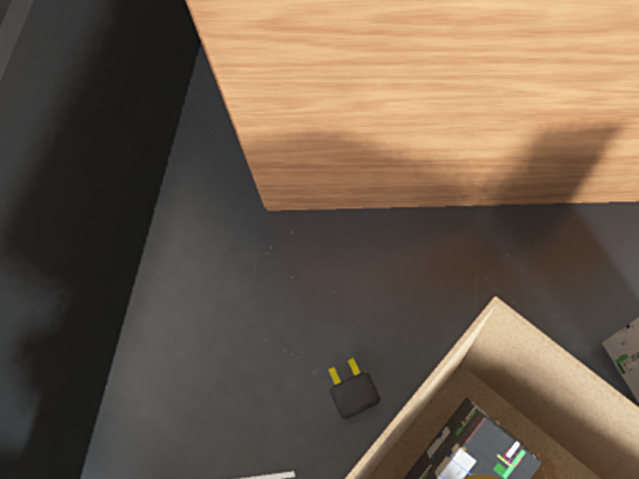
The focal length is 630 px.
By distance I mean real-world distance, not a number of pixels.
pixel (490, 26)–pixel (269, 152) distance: 25.2 cm
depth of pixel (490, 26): 44.9 cm
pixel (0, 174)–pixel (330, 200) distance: 31.9 cm
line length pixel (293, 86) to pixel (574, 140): 27.7 cm
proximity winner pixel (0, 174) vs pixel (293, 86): pixel (293, 86)
